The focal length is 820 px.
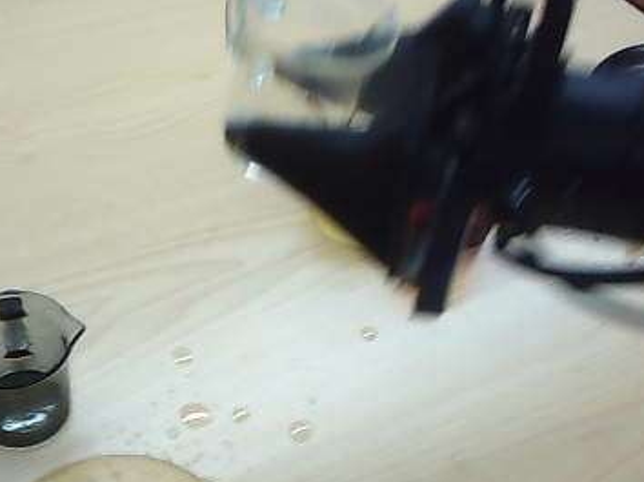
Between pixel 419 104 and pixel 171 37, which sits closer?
pixel 419 104

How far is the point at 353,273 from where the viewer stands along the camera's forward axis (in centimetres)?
53.7

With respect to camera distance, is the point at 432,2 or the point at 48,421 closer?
the point at 48,421

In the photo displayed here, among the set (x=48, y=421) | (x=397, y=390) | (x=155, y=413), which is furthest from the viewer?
(x=397, y=390)

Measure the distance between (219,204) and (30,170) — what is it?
0.432 ft

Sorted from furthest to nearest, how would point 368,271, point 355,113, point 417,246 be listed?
1. point 368,271
2. point 355,113
3. point 417,246

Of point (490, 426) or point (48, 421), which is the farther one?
point (490, 426)

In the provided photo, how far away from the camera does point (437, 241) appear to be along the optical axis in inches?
10.68

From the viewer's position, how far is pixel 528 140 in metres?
0.275

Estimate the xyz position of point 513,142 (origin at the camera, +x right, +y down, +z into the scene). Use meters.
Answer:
(0.062, -0.031, 0.276)

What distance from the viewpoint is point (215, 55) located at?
683 millimetres

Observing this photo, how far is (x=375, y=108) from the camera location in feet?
1.000

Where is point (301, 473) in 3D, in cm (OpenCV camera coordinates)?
(-1.1, 12.3, 43.0)

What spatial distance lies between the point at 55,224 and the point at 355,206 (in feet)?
0.966

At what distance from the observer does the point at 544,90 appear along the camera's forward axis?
0.886 ft

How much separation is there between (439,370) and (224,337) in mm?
129

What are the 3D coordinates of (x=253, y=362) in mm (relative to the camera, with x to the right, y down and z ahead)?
(-39, 71, 474)

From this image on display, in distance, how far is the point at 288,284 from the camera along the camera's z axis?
52.1 centimetres

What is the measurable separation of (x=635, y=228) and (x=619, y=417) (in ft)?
0.809

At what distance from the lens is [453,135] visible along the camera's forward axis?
0.279m

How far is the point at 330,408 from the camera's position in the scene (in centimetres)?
46.2

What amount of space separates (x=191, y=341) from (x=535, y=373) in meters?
0.206

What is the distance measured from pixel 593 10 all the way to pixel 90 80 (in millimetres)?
488
